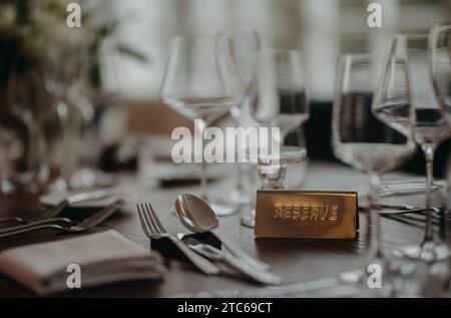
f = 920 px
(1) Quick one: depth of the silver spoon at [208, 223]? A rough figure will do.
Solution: 894 mm
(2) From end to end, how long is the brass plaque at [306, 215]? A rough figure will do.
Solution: 98 mm
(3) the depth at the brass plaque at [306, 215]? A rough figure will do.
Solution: 880 mm
